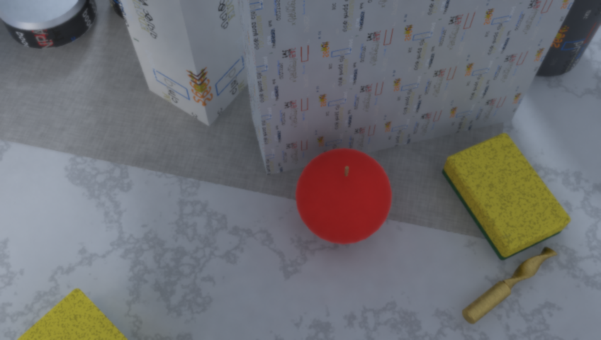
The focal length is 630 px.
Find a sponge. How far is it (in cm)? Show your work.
Position in the image: (504, 195)
Edge pixels: (473, 146), (538, 243)
Size in pixels = √((538 - 473)² + (243 - 146)²) = 117 px
Real size ≈ 9.0 cm
Distance = focal length · real size / size in pixels = 630 · 9.0 / 117 = 48.5 cm
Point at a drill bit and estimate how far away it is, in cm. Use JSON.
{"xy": [504, 287], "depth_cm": 46.1}
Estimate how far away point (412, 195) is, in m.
0.511
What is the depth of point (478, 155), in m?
0.500
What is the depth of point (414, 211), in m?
0.504
